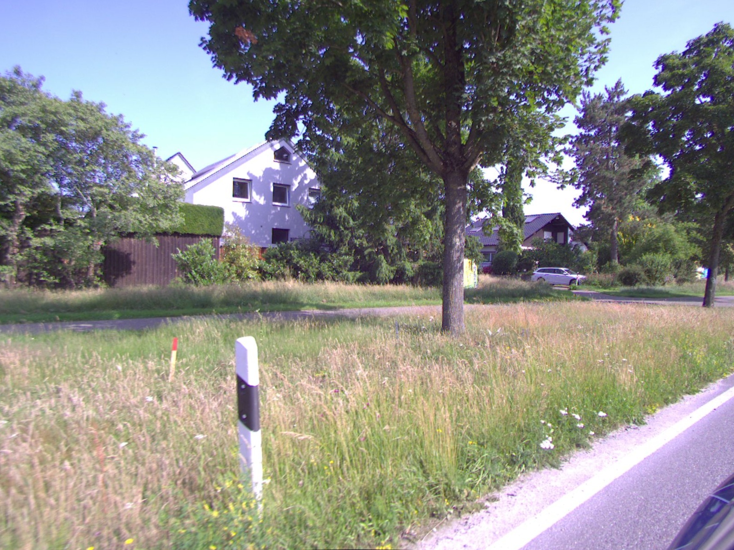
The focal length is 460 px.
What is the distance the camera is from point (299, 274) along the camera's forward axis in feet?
71.3

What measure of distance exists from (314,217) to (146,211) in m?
7.16

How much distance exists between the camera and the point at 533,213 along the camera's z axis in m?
57.8

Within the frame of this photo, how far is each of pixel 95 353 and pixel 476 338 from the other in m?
5.73

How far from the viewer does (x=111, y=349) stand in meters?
6.26

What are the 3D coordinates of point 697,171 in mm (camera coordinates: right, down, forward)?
(10830, -3277, 15135)

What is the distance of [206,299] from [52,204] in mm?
9673

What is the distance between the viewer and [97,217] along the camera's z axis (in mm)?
13962

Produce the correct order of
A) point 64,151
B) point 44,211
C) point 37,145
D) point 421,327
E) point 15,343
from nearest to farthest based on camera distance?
point 15,343 < point 421,327 < point 37,145 < point 64,151 < point 44,211

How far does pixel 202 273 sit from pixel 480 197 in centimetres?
1244

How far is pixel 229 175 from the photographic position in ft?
86.8

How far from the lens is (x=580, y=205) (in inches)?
1567

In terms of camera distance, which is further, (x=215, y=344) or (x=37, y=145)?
(x=37, y=145)

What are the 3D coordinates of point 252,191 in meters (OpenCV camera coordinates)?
(-6.94, -4.87, 27.40)

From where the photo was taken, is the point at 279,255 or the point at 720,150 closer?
the point at 720,150

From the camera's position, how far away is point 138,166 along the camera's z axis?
54.0ft

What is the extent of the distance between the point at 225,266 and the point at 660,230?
28.5m

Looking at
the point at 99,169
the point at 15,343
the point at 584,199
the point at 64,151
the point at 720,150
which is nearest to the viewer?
the point at 15,343

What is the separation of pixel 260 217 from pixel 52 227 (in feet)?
43.6

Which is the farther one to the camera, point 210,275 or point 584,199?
point 584,199

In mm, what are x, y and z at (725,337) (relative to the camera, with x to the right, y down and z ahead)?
(6038, 1013, 7814)

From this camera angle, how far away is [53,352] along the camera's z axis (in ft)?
18.7

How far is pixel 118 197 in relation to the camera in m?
15.8
